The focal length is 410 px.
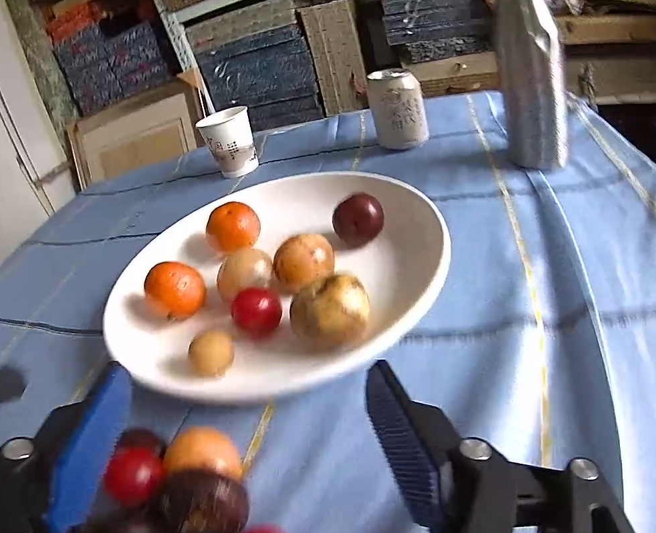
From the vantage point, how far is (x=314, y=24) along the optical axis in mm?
1163

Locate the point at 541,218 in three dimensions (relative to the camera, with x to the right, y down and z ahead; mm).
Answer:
(177, -38, 302)

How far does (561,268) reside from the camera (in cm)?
24.9

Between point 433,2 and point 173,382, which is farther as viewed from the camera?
point 433,2

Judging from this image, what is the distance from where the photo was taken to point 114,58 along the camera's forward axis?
1306mm

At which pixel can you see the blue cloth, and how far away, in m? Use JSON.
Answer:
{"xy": [579, 341], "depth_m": 0.198}

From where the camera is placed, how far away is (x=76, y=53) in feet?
4.246

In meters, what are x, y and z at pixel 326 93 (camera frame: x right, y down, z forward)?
(0.011, -0.579, 1.301)

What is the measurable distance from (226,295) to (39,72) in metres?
1.661

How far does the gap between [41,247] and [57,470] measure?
0.584 metres

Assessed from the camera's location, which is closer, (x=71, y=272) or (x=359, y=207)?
(x=359, y=207)

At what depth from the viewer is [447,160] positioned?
0.423 m

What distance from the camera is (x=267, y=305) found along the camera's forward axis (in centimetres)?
25.2

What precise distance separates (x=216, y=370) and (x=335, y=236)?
6.06 inches

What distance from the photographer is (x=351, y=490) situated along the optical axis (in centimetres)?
17.2

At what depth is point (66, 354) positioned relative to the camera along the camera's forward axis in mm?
295

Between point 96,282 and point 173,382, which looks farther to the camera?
point 96,282

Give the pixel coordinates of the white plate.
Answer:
(423, 274)

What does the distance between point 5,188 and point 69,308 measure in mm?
1257
